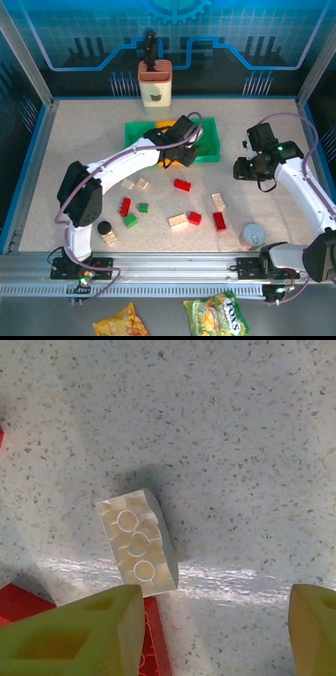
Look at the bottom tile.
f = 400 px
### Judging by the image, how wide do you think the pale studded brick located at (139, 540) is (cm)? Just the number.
3.5

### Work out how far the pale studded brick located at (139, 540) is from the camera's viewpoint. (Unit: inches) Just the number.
9.3

